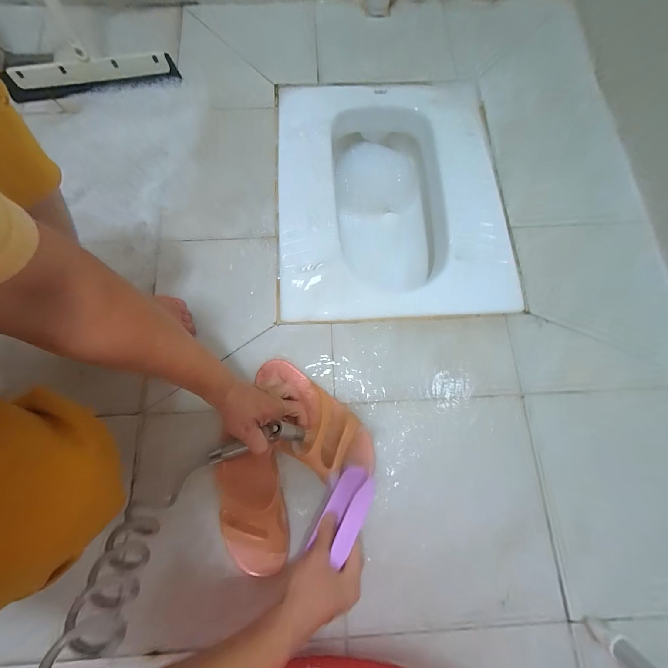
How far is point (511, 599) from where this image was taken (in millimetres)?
395

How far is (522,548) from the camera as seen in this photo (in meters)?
0.413

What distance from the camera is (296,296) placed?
0.532m

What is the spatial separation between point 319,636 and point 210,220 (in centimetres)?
66.8

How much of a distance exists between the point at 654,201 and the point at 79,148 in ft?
5.289

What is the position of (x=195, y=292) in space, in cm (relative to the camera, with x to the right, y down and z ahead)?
(-25.2, -7.6, 51.6)

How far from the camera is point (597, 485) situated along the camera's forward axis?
44.7 cm

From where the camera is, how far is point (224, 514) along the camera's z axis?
399 mm

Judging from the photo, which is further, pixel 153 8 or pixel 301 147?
pixel 153 8

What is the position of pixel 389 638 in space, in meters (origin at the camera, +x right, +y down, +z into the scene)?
(0.074, 0.405, 0.378)

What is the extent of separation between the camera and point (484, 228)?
0.538m

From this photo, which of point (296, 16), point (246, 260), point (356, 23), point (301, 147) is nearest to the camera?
point (246, 260)

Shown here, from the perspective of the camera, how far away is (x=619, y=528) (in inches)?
16.71

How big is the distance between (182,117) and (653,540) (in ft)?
3.574

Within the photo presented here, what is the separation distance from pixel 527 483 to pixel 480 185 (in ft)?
1.816

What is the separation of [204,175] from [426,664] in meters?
0.851

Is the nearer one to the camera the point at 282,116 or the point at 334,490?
the point at 334,490

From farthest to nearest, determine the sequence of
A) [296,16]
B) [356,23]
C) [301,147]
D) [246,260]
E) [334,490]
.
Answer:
1. [356,23]
2. [296,16]
3. [301,147]
4. [246,260]
5. [334,490]

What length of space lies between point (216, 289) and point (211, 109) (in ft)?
1.329

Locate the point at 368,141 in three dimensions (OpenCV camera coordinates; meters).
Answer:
(0.081, -0.448, 0.662)

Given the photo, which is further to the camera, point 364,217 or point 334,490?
point 364,217

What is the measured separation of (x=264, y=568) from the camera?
0.386 metres

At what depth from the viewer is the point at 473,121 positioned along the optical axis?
1.979 feet
